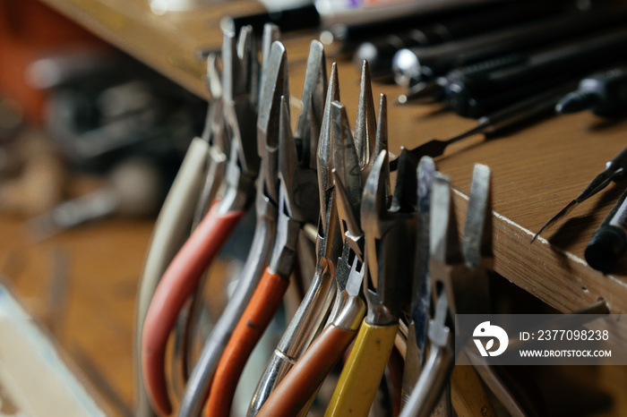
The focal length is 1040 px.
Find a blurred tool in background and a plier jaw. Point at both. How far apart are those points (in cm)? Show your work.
Blurred tool in background: pixel (499, 43), depth: about 38.0 cm
Plier jaw: pixel (291, 197), depth: about 30.6 cm
Difference across the image: about 9.4 cm
Depth difference = 38.0 - 30.6 = 7.4 cm
Straight-line distance = sqrt(difference across the image^2 + depth difference^2) = sqrt(9.4^2 + 7.4^2) = 12.0 cm
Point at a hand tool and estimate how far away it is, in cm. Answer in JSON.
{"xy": [214, 220], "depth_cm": 32.8}
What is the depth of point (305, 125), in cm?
30.7
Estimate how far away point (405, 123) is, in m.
0.341
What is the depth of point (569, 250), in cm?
26.1
